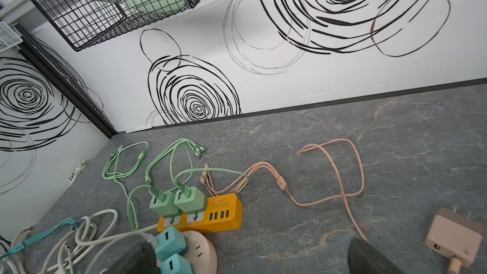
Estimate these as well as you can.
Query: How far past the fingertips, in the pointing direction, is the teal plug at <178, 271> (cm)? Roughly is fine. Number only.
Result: 11
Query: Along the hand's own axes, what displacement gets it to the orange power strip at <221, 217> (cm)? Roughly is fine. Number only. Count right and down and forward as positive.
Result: (-5, 20, 20)
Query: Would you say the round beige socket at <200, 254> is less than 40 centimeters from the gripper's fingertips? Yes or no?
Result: Yes
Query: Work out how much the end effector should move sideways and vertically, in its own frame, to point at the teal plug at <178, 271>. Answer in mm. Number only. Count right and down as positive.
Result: (-93, 189)
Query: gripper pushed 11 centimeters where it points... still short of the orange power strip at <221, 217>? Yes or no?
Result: Yes
